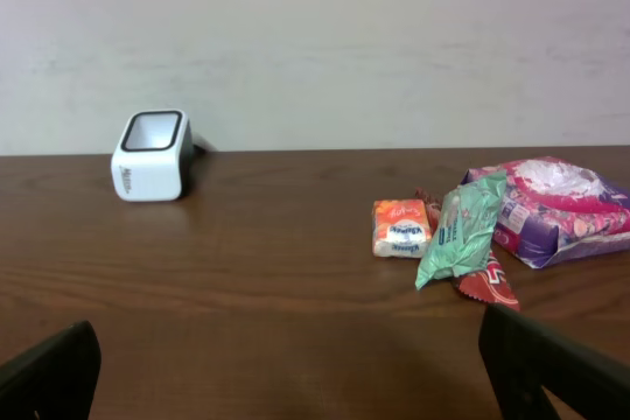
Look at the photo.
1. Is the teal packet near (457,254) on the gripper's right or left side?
right
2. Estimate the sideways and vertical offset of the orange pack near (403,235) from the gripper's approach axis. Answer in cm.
right: 11.8 cm, down: 10.3 cm
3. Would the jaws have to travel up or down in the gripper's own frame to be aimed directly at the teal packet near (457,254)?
down
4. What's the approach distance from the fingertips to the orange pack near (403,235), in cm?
approximately 24.9 cm
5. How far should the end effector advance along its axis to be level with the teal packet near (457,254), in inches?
approximately 7.8 in
